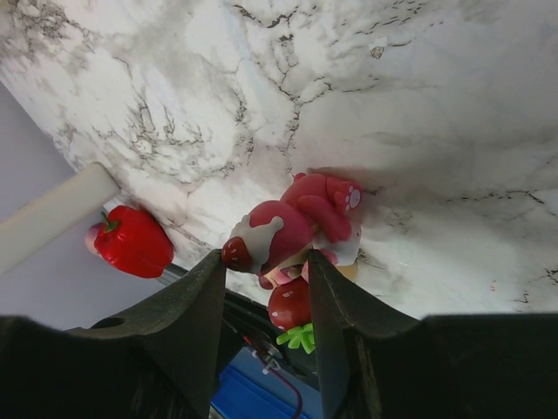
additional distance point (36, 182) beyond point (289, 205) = 40 cm
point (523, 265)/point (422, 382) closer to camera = point (422, 382)
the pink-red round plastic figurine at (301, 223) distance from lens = 14 cm
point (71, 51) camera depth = 26 cm
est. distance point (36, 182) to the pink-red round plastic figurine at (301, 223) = 57 cm
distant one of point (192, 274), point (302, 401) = point (302, 401)
